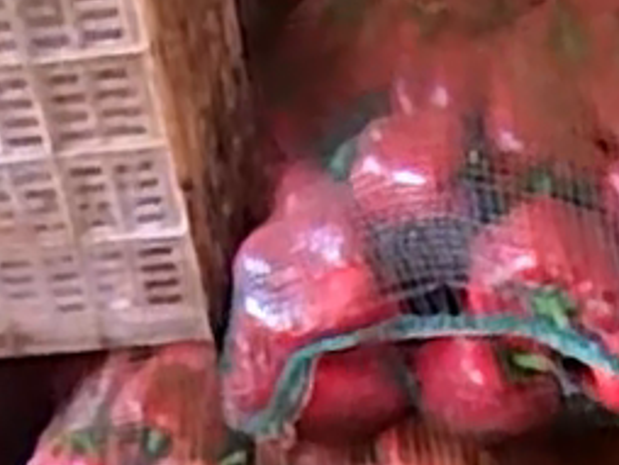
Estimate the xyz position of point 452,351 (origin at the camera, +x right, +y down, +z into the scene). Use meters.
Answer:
(0.100, 0.084, 1.079)

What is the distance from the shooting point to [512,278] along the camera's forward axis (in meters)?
1.052

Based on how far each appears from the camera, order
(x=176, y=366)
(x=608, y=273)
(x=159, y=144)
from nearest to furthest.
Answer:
1. (x=608, y=273)
2. (x=159, y=144)
3. (x=176, y=366)

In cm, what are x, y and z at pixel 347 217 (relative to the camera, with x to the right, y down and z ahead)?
(2.7, -1.0, 110.7)

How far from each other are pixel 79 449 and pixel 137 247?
6.62 inches

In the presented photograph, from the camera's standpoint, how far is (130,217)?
1201mm

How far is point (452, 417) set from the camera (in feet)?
3.637

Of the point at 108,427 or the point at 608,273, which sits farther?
the point at 108,427

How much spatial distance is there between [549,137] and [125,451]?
0.409 metres

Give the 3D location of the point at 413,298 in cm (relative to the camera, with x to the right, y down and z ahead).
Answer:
(7.2, 4.6, 106.9)

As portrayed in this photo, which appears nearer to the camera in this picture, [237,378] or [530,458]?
[237,378]

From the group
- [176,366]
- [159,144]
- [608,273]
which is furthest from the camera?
[176,366]

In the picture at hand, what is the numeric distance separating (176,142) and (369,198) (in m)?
0.160

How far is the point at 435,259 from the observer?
1.070 metres

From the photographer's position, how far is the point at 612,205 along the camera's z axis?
1.073m

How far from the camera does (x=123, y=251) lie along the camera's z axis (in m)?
1.222

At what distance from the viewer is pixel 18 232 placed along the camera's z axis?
4.008 feet

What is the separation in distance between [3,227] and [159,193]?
13.8 cm

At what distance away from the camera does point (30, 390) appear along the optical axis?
1.319 metres

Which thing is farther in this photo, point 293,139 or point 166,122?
point 293,139

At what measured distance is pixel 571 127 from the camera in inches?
47.56

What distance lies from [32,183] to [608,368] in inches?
18.09

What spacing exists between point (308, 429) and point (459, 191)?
211 millimetres
